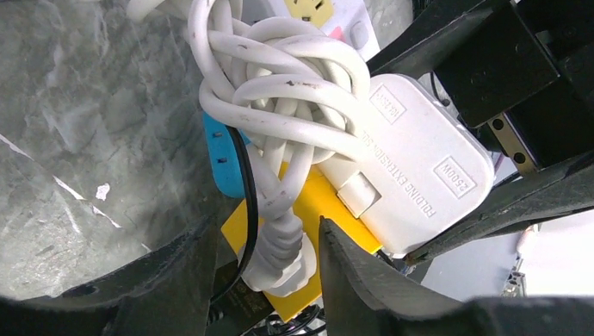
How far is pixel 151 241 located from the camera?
0.205 meters

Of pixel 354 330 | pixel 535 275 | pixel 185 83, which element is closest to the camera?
pixel 354 330

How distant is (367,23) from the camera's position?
260mm

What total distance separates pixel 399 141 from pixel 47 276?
0.564 feet

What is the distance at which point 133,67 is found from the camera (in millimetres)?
184

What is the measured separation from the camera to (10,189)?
0.507ft

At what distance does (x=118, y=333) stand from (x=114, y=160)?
0.476 ft

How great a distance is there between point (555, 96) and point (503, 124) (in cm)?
2.5

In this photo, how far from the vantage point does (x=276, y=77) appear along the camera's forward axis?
11.9 centimetres

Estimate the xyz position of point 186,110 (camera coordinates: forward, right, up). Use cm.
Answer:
(20.8, -6.2, 3.2)

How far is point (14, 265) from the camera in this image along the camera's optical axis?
15.9 cm

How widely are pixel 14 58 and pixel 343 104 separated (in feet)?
0.448

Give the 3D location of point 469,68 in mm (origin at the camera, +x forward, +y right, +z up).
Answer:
(189, 86, 49)

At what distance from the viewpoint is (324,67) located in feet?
0.413

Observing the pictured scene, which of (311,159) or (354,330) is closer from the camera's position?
(354,330)

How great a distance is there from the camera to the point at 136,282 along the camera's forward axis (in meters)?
0.079

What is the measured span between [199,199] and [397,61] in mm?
137

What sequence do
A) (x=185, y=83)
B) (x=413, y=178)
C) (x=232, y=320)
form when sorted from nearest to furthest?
1. (x=413, y=178)
2. (x=232, y=320)
3. (x=185, y=83)

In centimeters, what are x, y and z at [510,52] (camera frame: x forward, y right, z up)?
(17.2, 9.6, 5.2)

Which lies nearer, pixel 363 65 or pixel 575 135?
pixel 363 65

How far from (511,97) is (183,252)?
163 mm

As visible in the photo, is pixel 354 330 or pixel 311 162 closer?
pixel 354 330

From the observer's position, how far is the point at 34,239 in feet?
0.537
